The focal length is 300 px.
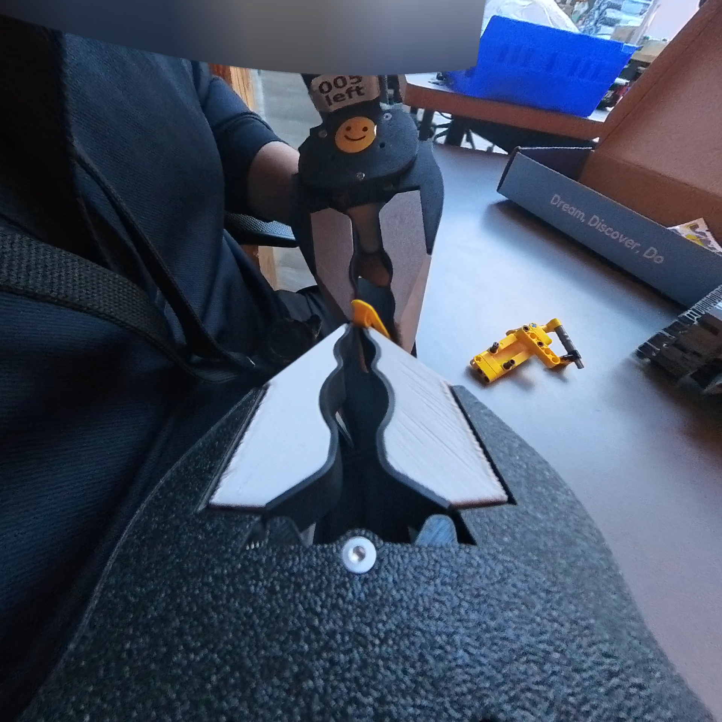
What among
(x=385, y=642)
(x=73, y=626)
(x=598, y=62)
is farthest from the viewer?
(x=598, y=62)

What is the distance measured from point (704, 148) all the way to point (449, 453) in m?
0.69

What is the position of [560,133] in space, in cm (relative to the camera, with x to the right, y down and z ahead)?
(40.3, -46.1, 61.4)

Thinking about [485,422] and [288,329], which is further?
[288,329]

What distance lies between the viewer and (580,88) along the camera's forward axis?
0.57m

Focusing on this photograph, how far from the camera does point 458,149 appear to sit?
62.1 centimetres

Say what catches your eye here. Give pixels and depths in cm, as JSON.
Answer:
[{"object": "yellow assembly", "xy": [523, 349], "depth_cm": 25.3}]

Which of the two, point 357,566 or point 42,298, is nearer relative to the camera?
point 357,566

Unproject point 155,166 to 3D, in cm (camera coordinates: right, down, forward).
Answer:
(-10.1, -9.5, 14.8)

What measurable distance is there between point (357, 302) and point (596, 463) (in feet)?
0.66

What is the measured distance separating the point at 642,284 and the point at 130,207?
1.633 feet

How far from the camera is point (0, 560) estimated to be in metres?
0.08

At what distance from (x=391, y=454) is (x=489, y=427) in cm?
2.9

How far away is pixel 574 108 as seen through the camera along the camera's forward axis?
23.51 inches

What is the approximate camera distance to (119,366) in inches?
4.63

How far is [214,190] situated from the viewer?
7.70 inches

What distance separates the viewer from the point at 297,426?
82 millimetres

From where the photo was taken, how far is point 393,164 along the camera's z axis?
17.5 cm
